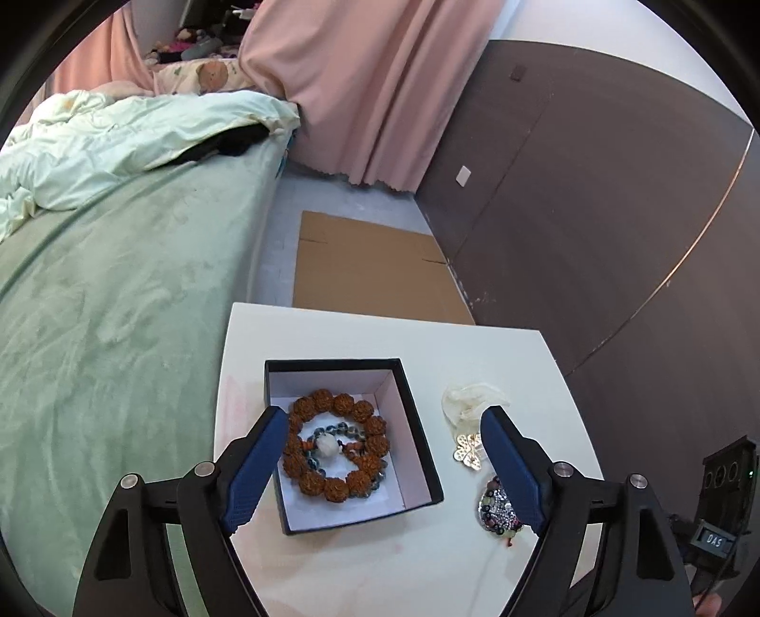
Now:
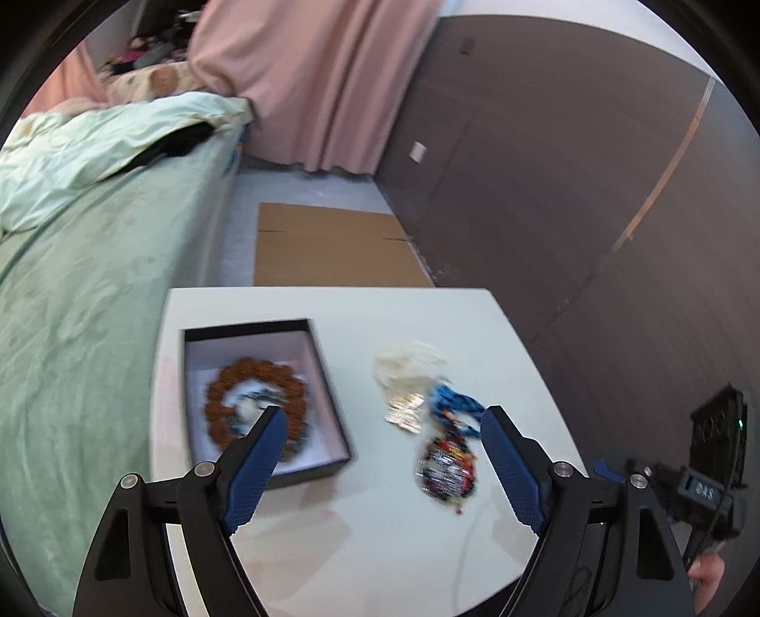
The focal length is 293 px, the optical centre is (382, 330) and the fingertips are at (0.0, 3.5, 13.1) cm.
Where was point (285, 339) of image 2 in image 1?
[371, 376]
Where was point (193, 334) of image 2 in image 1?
[277, 365]
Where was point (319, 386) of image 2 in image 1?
[408, 428]
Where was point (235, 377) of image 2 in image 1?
[312, 410]
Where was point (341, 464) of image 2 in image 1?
[425, 505]
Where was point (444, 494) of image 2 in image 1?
[499, 528]
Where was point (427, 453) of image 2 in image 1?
[487, 491]
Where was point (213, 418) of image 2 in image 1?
[288, 452]
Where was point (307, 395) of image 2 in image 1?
[387, 433]
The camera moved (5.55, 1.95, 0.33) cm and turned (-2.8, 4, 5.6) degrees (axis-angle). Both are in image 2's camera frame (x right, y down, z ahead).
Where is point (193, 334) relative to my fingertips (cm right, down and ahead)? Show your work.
In image 1: (277, 365)
Lens distortion: too large to triangulate
Depth by eye ≈ 18.1 cm
Right of the camera ≈ -13.8 cm
Down from the camera ≈ 0.3 cm
From the fingertips = (right, down, depth) - fingertips = (-13.8, 0.3, 18.1) - (0.0, 3.5, 13.1) = (-13.8, -3.2, 5.0) cm
Between the fingers? no
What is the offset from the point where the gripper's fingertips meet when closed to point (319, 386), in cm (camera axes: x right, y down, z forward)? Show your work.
In image 1: (408, 428)
Lens distortion: small
With the camera's turn undone = (408, 428) rotated by (2.8, -4, -5.6) degrees = (396, 410)
Disparity in x = 396 - 319 = 77 px
Pixels from centre = 396 - 382 = 14 px
Depth = (focal length · move right - pixels from centre · move ahead) / disparity = (293 · 5.55 - 14 · 0.33) / 77 = (1626.15 - 4.62) / 77 = 1621.53 / 77 = 21.1 cm
Right of the camera ≈ -4.7 cm
Down from the camera ≈ 4.2 cm
From the fingertips = (right, down, depth) - fingertips = (-4.7, 4.2, 21.1) - (0.0, 3.5, 13.1) = (-4.7, 0.7, 8.0) cm
Between the fingers? no
